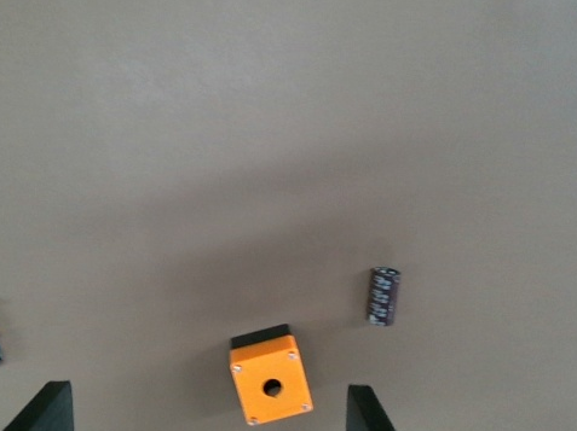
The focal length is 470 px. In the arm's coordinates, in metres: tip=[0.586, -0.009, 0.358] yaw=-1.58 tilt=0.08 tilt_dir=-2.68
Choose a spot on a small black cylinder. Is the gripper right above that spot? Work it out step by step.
Small black cylinder: pixel (385, 279)
Going straight down, the gripper lands at: (220, 220)
Gap right in the image ≈ 0.181 m
Gap up in the image ≈ -0.066 m
Image right, in the arm's axes = (cos(yaw), sin(yaw)) = (cos(-1.58), sin(-1.58)) = (-0.009, -1.000)
Image up, in the arm's axes = (-sin(yaw), cos(yaw)) = (1.000, -0.009)
Move = gap right * image right + gap up * image up = 0.181 * (-0.009, -1.000) + (-0.066) * (1.000, -0.009) = (-0.068, -0.180) m
New position = tip + move = (0.586, -0.009) + (-0.068, -0.180) = (0.518, -0.189) m
Distance to move = sqrt((-0.068)^2 + (-0.180)^2) = 0.192 m
Lined up (within 0.02 m)? 0.192 >= 0.02, so no
